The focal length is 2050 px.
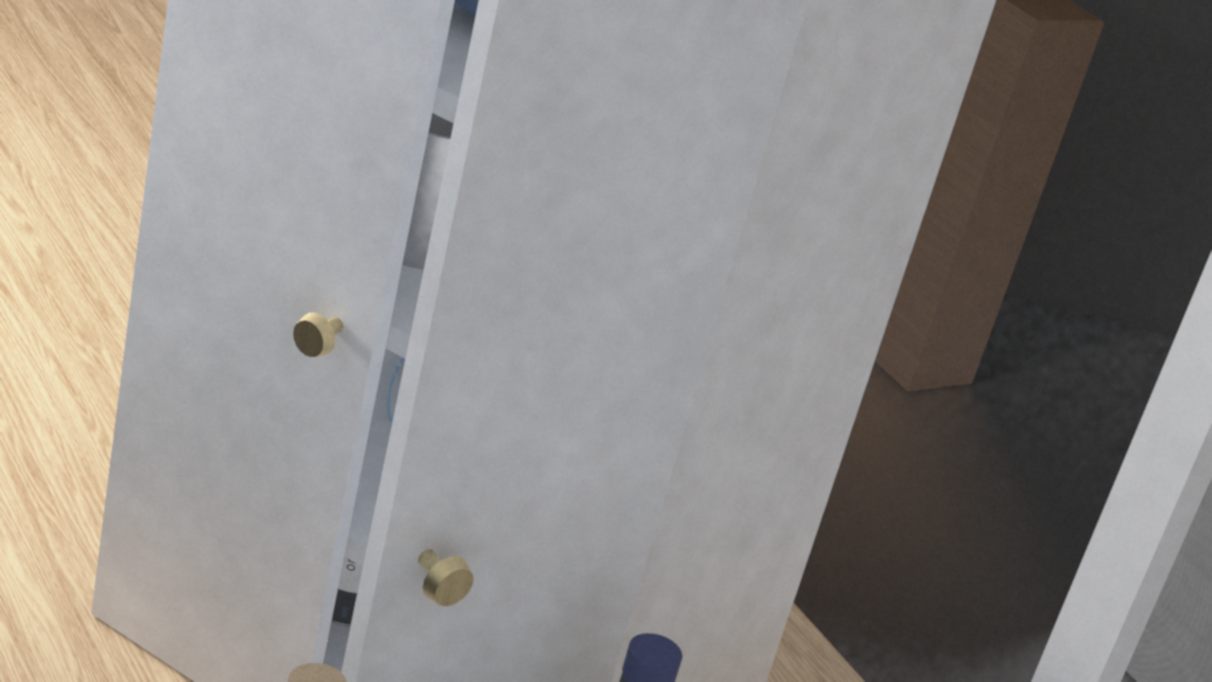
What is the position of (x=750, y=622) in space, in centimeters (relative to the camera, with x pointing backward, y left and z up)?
(-147.6, -10.4, -20.3)

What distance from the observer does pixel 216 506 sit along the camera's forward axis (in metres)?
1.380

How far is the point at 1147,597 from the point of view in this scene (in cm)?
242.8

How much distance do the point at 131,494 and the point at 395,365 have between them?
22.6 cm

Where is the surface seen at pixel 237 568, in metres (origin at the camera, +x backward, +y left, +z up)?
(-1.389, 0.251, -0.155)

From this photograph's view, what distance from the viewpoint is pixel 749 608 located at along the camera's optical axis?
145.7cm

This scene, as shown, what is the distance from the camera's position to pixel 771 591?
1.486 m

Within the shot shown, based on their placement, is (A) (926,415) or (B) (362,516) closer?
(B) (362,516)

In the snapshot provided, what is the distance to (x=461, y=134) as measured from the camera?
949 millimetres

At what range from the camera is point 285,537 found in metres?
1.354

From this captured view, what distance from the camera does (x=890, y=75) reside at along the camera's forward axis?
1.204m

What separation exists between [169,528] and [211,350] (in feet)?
0.499

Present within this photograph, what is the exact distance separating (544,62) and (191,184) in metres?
0.422

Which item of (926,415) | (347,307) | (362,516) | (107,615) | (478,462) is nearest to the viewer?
(478,462)

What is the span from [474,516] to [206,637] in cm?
41.4

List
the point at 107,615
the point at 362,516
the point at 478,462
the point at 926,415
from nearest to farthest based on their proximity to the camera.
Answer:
the point at 478,462
the point at 362,516
the point at 107,615
the point at 926,415

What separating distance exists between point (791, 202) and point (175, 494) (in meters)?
0.502

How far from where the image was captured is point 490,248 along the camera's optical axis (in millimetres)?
990

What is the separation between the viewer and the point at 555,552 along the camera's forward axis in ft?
3.768

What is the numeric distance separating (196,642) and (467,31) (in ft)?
1.580

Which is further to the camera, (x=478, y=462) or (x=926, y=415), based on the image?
(x=926, y=415)

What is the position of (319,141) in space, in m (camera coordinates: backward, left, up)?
(-1.227, 0.172, 0.120)
